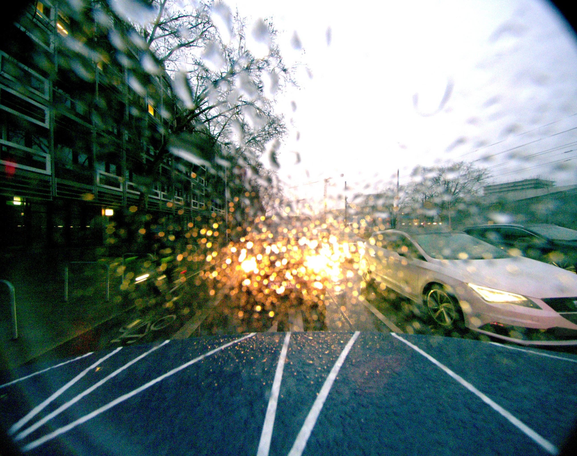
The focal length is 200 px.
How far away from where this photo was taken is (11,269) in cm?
797

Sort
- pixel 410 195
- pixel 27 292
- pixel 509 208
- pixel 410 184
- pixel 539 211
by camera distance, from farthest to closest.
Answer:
1. pixel 410 195
2. pixel 410 184
3. pixel 509 208
4. pixel 539 211
5. pixel 27 292

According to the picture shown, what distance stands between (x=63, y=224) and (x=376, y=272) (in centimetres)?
2267

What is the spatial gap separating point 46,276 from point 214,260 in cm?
592

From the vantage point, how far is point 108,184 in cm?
1588

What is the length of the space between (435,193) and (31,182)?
228 ft

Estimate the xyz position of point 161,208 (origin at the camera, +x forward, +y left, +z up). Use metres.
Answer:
(21.15, 13.39, 2.22)

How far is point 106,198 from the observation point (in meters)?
15.8

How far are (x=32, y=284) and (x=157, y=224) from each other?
1893 centimetres

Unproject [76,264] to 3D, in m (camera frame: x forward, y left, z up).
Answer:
(9.05, 9.53, -1.54)

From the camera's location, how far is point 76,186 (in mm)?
12348

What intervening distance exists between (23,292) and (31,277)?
2213 mm

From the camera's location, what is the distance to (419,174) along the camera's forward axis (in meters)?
67.7

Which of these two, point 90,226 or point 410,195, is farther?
point 410,195

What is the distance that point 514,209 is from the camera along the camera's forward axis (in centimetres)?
3696

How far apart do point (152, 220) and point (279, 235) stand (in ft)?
76.9

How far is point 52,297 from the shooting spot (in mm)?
5039

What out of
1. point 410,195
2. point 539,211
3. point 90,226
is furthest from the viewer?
point 410,195

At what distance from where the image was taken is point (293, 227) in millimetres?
5587

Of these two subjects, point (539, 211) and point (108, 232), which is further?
point (539, 211)

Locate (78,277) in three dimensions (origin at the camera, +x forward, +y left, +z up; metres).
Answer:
(6.94, 7.23, -1.62)

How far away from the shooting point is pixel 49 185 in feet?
36.0

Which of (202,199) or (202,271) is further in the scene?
(202,199)
